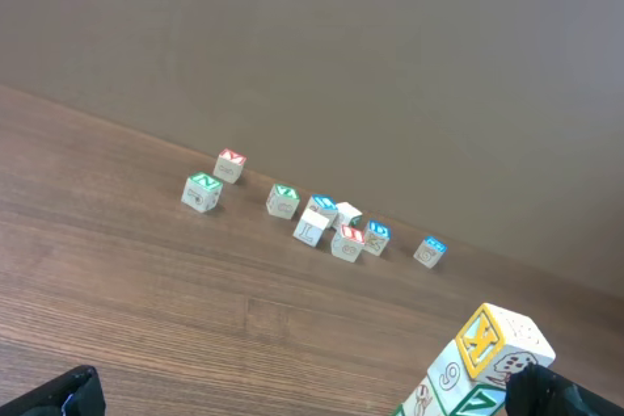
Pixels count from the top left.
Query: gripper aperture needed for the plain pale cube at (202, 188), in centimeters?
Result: 3.7
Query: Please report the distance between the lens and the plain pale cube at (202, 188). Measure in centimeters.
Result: 45.8
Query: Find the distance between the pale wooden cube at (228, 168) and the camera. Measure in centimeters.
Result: 54.4
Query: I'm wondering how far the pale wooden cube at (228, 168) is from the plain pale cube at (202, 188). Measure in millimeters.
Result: 94
